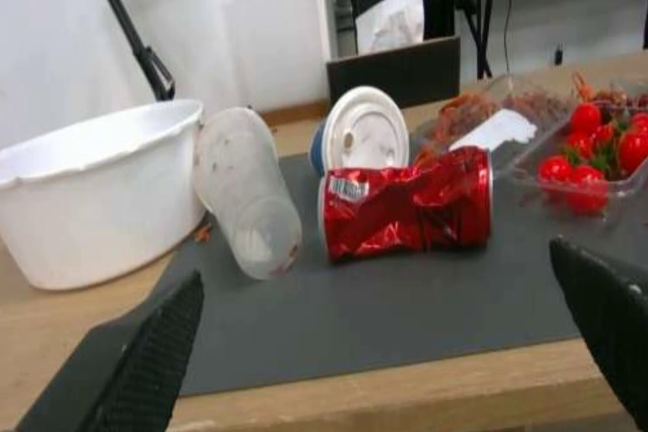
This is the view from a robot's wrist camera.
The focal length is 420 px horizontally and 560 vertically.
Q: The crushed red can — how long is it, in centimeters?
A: Approximately 12.9 cm.
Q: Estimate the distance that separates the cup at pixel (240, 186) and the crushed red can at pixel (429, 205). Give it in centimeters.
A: Approximately 15.4 cm.
